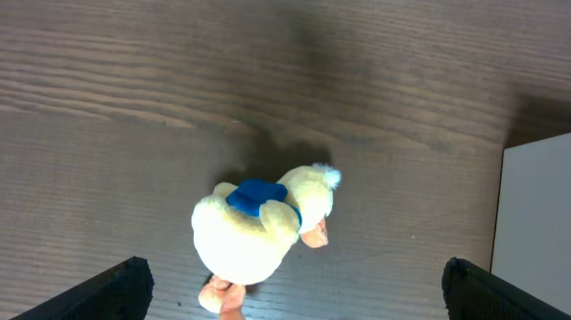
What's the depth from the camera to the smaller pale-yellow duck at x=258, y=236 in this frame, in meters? I'd estimate 0.22 meters.
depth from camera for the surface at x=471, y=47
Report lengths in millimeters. Estimated at 310 millimeters.
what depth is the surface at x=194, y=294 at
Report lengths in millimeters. It's roughly 269 millimeters from the lens.
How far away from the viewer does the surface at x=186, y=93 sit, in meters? Its depth is about 0.29 meters.
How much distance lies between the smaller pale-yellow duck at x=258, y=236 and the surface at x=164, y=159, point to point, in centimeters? roughly 13 centimeters
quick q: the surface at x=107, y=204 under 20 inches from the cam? Yes
